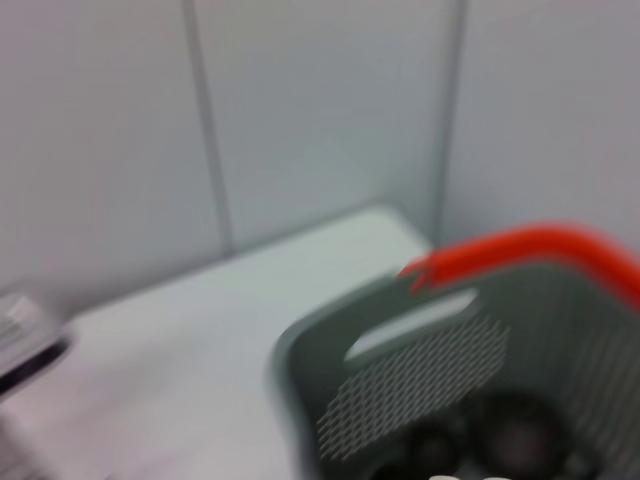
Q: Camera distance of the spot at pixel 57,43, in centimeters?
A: Roughly 53.9 cm.
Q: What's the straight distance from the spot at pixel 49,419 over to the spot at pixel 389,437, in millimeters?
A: Roughly 323 mm.
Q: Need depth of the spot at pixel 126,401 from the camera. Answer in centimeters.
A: Roughly 59.3 cm.
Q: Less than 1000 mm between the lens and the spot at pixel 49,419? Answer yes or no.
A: Yes.
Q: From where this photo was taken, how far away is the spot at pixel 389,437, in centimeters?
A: Roughly 51.5 cm.
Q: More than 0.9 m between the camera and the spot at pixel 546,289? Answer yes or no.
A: No.
